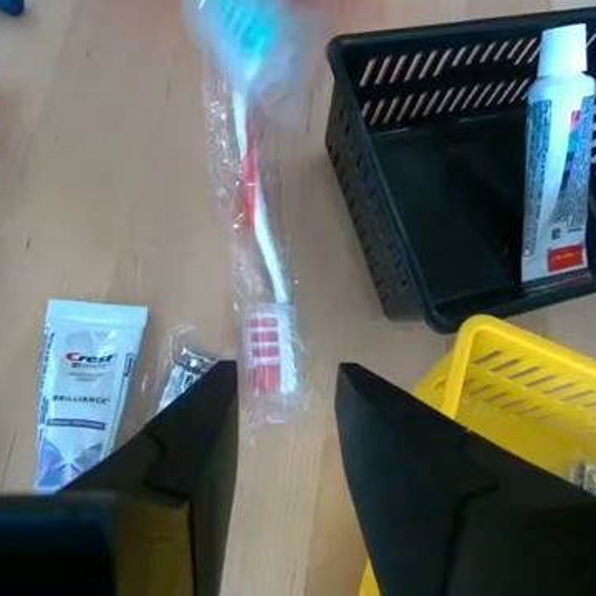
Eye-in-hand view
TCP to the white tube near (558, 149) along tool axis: 12.7 cm
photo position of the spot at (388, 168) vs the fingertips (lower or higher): higher
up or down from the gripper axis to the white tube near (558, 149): up
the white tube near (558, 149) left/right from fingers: right by 11.7 cm
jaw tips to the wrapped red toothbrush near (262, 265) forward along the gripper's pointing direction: 11.5 cm
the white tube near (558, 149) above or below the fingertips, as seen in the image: above
